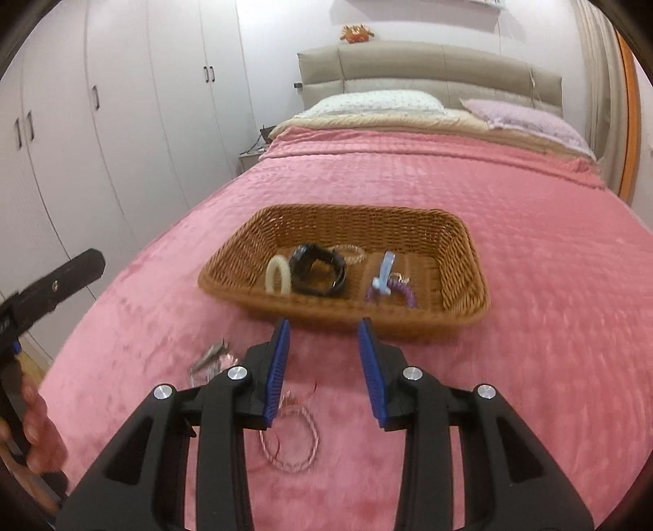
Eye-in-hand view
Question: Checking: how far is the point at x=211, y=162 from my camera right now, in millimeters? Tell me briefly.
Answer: It's roughly 1422 millimeters from the lens.

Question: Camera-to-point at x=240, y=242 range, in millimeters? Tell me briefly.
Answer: Its depth is about 311 millimeters.

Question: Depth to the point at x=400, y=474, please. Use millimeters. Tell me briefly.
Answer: 132 millimeters from the camera.

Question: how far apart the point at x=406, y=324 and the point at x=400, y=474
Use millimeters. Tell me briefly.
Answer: Estimated: 121 millimeters.

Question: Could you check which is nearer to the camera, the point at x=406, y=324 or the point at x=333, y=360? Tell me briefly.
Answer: Closer: the point at x=406, y=324

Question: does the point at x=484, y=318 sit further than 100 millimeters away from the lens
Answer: yes

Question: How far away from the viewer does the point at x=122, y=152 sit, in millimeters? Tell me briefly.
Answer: Roughly 794 millimeters.

